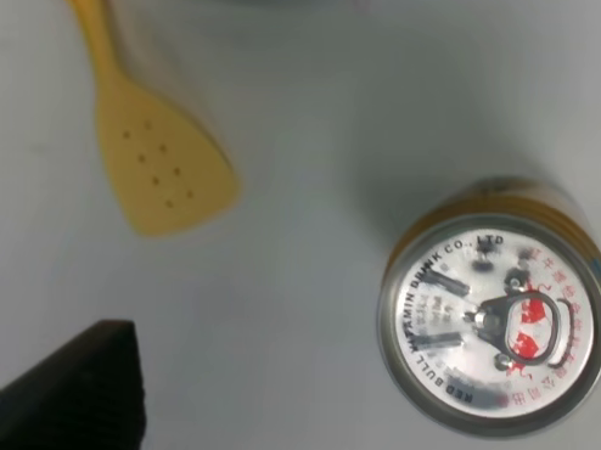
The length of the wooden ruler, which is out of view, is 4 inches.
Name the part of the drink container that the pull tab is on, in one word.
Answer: Lid
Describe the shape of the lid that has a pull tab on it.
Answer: The lid is round.
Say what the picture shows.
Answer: A yellow toy-like spatula with small holes and a Red Bull can seen from above rest on a plain grey surface, with a dark object at the lower left edge.
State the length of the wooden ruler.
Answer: The wooden ruler is 4 inches long.
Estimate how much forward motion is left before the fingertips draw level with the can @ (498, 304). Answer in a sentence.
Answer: Projected onto the approach axis, the distance from the fingertips to the can @ (498, 304) comes to 2.5 in.
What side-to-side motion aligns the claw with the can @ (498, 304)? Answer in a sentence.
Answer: Measured sideways from the fingers, the position of the can @ (498, 304) is 1.0 in to the right.
